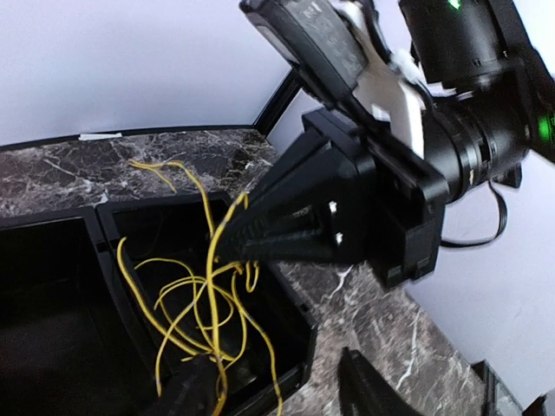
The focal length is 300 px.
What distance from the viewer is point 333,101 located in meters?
0.11

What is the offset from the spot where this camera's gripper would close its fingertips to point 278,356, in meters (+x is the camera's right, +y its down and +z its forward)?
(0.005, 0.072, 0.140)

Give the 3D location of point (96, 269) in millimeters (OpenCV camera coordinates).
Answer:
(-108, 37, 161)

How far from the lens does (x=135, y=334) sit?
0.14 metres

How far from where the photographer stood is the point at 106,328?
19.2 cm

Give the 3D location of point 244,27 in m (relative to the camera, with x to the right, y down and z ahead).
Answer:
(-0.039, -0.279, 0.398)

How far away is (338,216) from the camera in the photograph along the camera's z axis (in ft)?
0.42

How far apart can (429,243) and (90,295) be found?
9.12 inches

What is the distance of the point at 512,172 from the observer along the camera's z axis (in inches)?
5.85

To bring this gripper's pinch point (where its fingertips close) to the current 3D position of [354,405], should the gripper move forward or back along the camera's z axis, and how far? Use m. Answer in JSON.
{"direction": "back", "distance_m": 0.020}

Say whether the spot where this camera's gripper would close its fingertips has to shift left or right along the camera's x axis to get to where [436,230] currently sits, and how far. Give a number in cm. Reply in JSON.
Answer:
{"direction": "right", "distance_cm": 6.8}

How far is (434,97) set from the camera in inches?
5.98

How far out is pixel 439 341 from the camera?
430mm

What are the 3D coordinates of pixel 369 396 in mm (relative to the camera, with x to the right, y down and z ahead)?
(26, 48, 63)

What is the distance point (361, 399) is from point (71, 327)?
0.21 m

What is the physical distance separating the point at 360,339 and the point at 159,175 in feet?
1.06

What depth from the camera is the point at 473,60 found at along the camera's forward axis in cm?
12.2

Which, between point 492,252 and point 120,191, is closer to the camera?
point 120,191

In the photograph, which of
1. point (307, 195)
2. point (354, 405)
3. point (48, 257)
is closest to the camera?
point (354, 405)

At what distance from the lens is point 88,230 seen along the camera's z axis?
0.16m

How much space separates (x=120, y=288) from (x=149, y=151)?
259 mm

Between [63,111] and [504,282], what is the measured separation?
0.76 m

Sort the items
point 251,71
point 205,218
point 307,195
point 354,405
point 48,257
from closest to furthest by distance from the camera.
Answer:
point 354,405, point 307,195, point 48,257, point 205,218, point 251,71

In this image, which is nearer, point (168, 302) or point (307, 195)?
point (307, 195)

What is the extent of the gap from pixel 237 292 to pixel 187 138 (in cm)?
27.5

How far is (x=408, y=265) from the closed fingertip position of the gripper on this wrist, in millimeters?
74

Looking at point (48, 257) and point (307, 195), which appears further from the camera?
point (48, 257)
